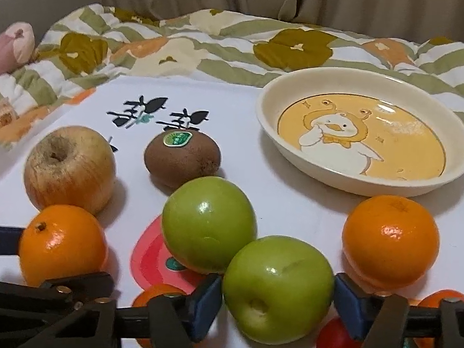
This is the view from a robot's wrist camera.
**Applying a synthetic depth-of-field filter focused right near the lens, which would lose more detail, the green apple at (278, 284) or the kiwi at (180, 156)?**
the kiwi

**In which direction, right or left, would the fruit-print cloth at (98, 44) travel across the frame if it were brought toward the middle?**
right

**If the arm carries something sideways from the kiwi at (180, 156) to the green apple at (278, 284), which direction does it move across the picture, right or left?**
right

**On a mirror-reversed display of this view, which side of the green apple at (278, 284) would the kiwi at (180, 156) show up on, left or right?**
right

